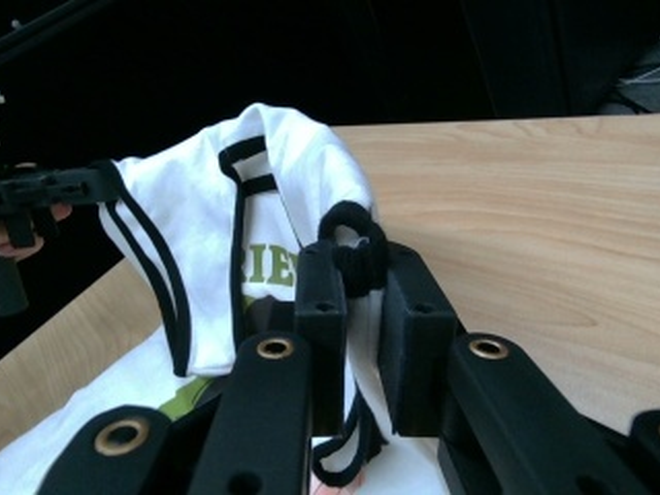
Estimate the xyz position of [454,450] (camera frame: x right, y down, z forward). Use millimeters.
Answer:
(19, 32, 71)

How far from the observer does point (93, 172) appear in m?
0.304

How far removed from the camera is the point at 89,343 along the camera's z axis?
433mm

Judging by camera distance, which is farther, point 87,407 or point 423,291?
point 87,407

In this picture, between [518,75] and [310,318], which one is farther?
[518,75]

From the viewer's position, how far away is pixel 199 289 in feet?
0.876

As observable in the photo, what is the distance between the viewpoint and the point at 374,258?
94 millimetres

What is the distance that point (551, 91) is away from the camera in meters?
1.381

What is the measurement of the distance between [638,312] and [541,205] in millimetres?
103

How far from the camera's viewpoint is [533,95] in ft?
4.588

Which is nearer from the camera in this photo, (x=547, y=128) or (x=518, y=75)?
(x=547, y=128)

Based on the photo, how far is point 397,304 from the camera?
8.2 centimetres

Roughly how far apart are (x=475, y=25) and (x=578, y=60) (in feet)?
1.186

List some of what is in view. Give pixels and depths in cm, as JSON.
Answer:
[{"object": "shirt", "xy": [186, 196], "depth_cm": 25.5}]

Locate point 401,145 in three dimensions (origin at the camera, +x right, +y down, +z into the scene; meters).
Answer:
(0.072, -0.104, 0.458)

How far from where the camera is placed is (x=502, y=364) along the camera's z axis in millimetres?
67

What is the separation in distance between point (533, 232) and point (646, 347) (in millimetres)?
100

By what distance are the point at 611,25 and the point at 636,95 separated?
0.253 metres
